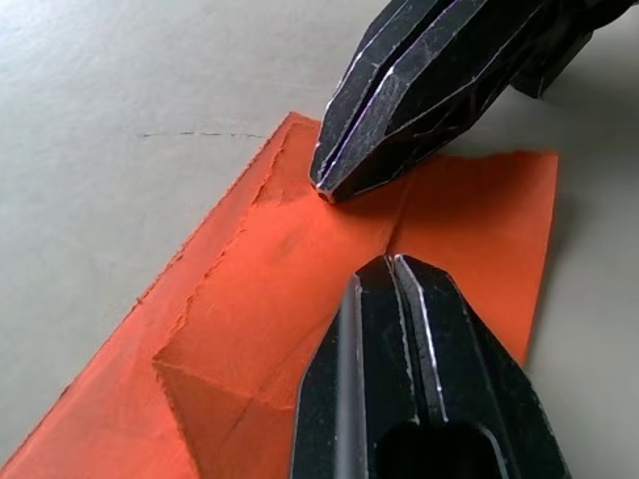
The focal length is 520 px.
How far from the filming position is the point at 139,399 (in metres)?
0.088

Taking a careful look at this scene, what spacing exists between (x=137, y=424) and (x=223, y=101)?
9.1 centimetres

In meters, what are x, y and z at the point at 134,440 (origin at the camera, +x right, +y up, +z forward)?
(-0.029, -0.032, 0.083)

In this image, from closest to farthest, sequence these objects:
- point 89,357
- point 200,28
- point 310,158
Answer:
point 89,357 → point 310,158 → point 200,28

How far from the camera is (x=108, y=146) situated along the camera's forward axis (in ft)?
0.441

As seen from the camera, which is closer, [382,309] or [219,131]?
[382,309]

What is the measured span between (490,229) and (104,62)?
4.85 inches

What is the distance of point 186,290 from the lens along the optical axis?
0.332 ft

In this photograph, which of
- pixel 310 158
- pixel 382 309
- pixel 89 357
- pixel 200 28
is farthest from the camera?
pixel 200 28

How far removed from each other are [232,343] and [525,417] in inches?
2.05

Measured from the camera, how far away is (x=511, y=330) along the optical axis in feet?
0.323

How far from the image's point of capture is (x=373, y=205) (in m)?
0.111

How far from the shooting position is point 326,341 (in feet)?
0.248

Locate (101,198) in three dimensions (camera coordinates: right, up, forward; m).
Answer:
(-0.050, 0.009, 0.123)

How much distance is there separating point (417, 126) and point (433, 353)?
58 mm

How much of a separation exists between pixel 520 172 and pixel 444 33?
0.121 ft

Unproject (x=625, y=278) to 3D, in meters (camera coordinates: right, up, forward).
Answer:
(0.065, -0.008, 0.105)

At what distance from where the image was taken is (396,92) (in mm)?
103

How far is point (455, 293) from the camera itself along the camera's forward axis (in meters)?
0.076

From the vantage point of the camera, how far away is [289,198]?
11.5 cm

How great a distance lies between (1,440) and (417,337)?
0.231 feet

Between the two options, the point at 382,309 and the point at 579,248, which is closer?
the point at 382,309

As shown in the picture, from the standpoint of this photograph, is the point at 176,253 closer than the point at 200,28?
Yes
